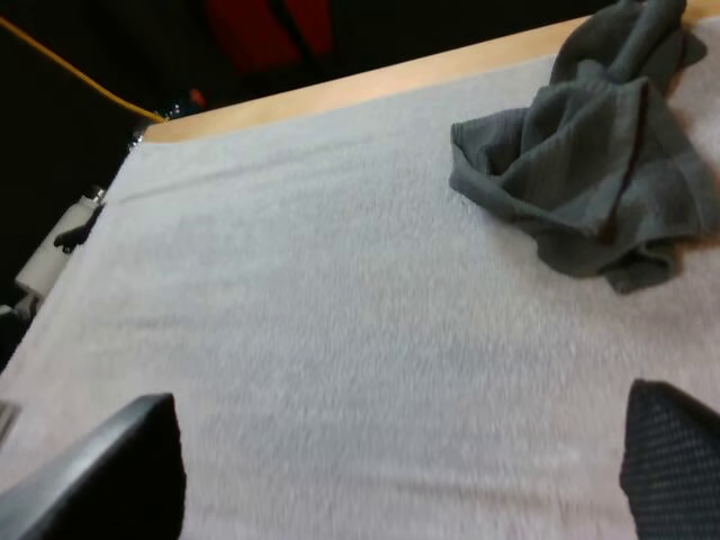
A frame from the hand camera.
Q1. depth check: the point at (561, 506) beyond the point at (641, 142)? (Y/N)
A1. N

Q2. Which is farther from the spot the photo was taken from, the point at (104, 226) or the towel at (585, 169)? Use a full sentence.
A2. Looking at the point at (104, 226) and the towel at (585, 169), the one further back is the point at (104, 226).

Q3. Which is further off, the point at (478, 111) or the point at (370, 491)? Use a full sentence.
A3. Out of the point at (478, 111) and the point at (370, 491), the one further from the camera is the point at (478, 111).

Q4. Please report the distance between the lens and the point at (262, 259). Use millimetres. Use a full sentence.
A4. The distance from the camera to the point at (262, 259) comes out to 721 mm.

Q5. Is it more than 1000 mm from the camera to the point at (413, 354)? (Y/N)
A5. N

